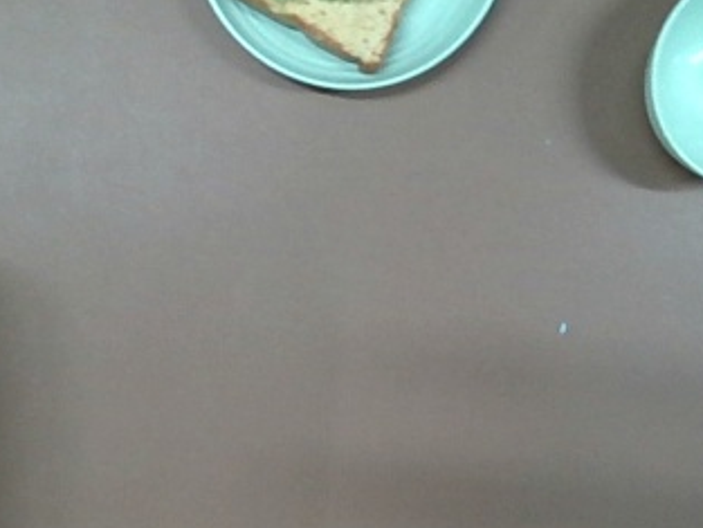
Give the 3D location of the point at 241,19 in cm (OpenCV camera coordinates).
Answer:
(-7.1, -15.6, 57.7)

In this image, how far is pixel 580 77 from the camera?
59.9 cm

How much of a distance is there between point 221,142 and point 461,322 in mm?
202

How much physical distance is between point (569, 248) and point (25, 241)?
1.204 feet

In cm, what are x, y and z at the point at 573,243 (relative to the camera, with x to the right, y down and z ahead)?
(15.0, -1.2, 60.3)

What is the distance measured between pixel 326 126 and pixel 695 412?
0.323m

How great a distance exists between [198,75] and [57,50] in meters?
0.094

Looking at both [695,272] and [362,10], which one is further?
[695,272]

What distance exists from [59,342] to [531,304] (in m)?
0.323

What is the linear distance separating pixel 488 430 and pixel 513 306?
87 mm

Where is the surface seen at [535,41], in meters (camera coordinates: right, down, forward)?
(0.120, -0.144, 0.597)

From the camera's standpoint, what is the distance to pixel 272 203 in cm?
59.0

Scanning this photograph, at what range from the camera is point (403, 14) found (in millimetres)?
583

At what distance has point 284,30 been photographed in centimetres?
58.5

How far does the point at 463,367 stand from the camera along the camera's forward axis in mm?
601

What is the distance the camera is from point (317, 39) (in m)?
0.579

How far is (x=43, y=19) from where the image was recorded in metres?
0.577

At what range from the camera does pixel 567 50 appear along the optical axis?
23.55 inches

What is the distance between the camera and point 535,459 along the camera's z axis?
0.606m
